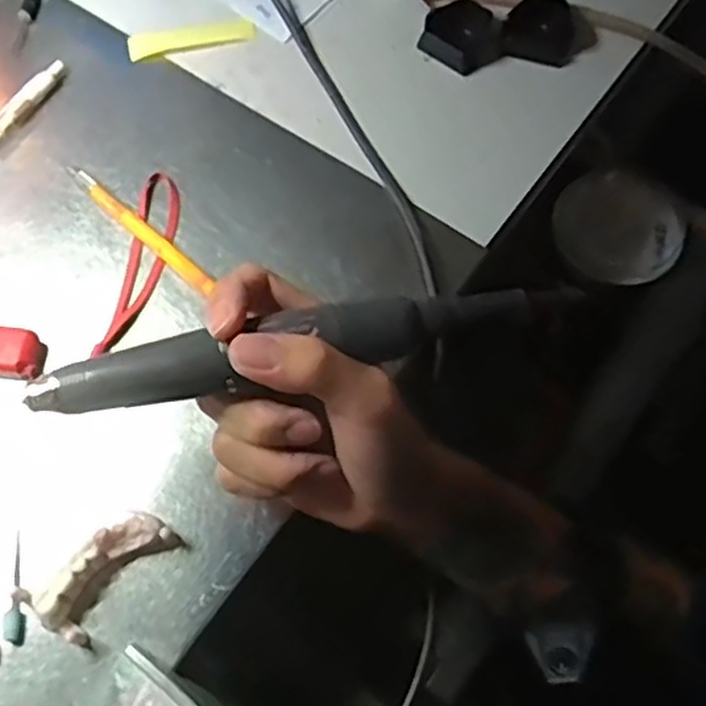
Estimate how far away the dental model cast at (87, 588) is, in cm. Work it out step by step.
Edge pixels: (150, 514), (45, 630)
Actual size ≈ 6.6 cm
Size in the image = √((150 - 45)² + (630 - 514)²) = 156 px
Focal length ≈ 750 px
Depth = focal length × actual size / size in the image = 750 × 6.6 / 156 = 31.7 cm
